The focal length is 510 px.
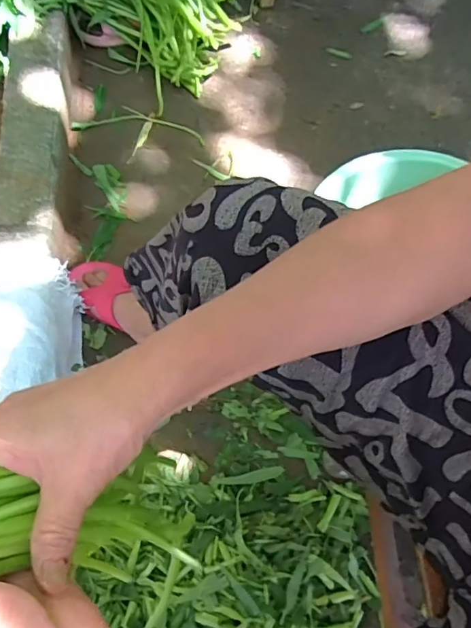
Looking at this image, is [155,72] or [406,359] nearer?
[406,359]

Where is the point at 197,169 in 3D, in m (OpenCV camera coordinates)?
(-0.078, -0.271, 0.965)

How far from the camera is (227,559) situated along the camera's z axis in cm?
63.0

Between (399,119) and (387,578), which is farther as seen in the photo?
(399,119)

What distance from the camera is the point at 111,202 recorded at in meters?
0.89

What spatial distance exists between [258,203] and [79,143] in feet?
2.35

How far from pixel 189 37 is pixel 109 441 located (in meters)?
0.92

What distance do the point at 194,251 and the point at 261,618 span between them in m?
0.49

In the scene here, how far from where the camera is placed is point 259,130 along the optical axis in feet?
3.36

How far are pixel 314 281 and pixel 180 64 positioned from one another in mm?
868

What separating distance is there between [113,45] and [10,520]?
106.4 cm

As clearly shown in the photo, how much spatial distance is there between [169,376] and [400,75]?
43.73 inches

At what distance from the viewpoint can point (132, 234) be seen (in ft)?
2.86

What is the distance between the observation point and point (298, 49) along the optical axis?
115.3cm

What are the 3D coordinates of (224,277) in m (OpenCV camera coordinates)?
(-0.010, -0.024, 0.343)

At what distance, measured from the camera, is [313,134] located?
1037 mm

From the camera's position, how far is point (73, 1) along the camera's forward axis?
3.078 ft

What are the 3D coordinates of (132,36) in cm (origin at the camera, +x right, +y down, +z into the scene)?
(-21.8, -56.8, 104.1)

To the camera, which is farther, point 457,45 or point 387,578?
point 457,45

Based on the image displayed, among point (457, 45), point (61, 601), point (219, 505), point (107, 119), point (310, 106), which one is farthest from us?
point (457, 45)

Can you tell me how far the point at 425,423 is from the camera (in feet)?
1.18

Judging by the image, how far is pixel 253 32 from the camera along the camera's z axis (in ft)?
3.75

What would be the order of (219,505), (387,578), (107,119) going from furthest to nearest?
(107,119), (219,505), (387,578)
